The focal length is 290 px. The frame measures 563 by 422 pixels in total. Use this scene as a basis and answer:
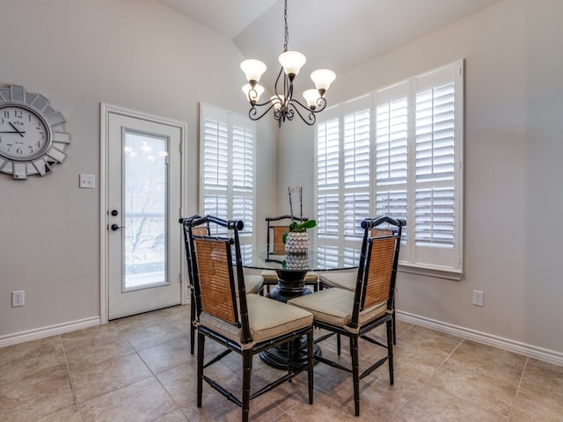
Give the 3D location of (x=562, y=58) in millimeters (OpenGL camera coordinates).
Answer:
(2006, 1089, -2098)

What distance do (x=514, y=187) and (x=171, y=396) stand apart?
2835 millimetres

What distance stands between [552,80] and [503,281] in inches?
60.8

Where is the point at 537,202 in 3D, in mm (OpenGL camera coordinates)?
(1911, 62, -2197)

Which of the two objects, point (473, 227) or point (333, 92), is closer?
point (473, 227)

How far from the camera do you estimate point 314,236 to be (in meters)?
3.75

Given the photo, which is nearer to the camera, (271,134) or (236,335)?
(236,335)

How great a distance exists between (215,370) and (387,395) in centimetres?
111

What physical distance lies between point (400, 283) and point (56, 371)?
294 cm

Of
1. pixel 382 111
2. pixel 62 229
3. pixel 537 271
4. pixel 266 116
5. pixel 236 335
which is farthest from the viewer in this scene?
pixel 266 116

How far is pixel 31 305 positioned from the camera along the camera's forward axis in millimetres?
2479

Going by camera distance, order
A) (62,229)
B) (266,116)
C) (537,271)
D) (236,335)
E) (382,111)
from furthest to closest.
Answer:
(266,116), (382,111), (62,229), (537,271), (236,335)

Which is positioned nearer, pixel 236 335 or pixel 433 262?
pixel 236 335

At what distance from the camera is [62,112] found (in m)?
2.58

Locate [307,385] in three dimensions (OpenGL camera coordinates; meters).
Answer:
(0.16, -1.09, -1.84)

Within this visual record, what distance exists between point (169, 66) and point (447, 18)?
2781 millimetres

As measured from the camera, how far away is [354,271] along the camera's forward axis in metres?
3.23

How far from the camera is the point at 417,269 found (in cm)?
285

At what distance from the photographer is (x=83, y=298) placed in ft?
8.95

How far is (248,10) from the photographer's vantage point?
3.33 m

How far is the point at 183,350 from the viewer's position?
230 centimetres

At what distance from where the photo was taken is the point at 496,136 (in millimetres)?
2373

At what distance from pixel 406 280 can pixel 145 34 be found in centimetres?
369
